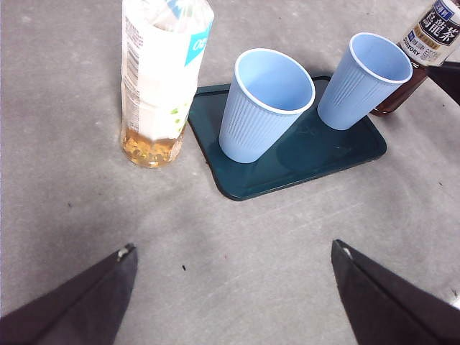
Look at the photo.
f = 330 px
- forward reach from the jaw tips to the tray at (312, 150) (cm): 31
- hand lateral shift for the dark tea bottle at (432, 39) (cm; count right as positive): +24
- TCP to the dark tea bottle at (432, 39) along tool axis (cm): 33
- the tray at (312, 150) side relative to gripper (left/right): right
